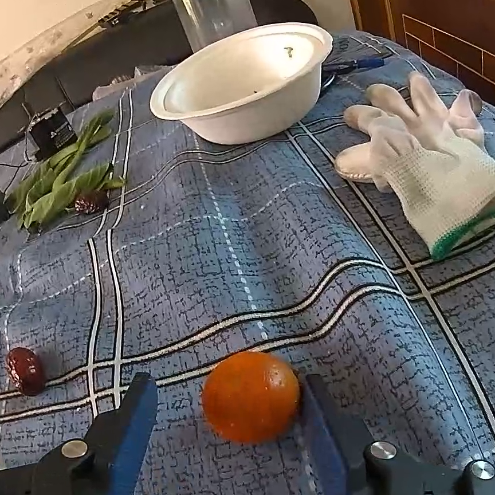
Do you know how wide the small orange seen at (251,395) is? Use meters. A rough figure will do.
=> About 0.03m.
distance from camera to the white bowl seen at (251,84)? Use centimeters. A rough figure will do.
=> 28cm from the camera.
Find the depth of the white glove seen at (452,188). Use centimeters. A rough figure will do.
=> Approximately 14cm.
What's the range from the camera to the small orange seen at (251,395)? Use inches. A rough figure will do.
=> The camera is 4in from the small orange seen at (251,395).
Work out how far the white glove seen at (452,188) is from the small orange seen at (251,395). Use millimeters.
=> About 130mm.
